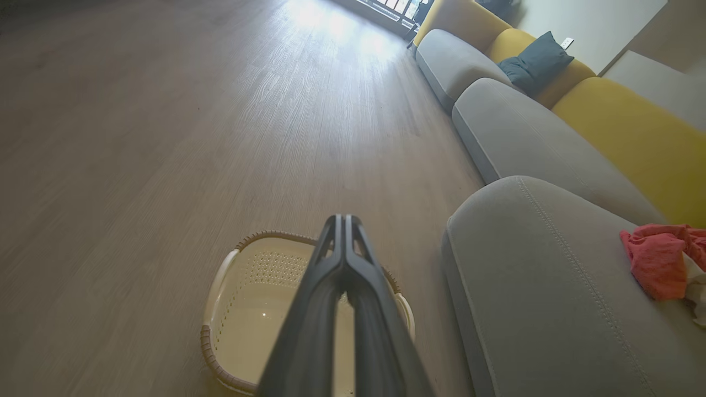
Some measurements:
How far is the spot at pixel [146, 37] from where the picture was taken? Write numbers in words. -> Nine hundred thirty-nine millimetres
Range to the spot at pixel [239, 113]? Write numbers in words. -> Eight hundred sixty-six millimetres
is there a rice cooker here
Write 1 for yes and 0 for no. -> 0
